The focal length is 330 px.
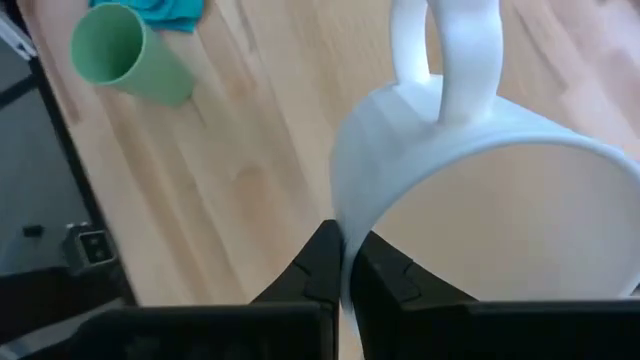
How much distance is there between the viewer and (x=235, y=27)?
1.442 feet

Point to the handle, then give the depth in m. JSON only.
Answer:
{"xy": [455, 60], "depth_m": 0.077}

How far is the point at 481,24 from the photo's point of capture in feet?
0.238

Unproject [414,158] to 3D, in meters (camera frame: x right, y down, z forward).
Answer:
(0.025, -0.006, 0.084)

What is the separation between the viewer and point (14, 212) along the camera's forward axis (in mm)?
1358

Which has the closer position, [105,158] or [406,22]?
[406,22]

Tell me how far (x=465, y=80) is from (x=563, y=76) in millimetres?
402

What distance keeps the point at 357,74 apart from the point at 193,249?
311mm

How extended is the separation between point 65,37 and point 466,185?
0.593 m

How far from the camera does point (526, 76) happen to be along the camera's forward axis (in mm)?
384

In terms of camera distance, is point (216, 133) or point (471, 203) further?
point (216, 133)

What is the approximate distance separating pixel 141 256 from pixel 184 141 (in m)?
0.165

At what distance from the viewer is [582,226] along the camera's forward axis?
0.380ft

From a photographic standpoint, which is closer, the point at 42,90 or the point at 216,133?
the point at 216,133

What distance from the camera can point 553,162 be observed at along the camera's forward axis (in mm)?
113

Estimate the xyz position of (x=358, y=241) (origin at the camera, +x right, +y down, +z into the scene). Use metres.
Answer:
(0.011, 0.016, 0.087)

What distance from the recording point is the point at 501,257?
133 mm

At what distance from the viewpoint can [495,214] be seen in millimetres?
134
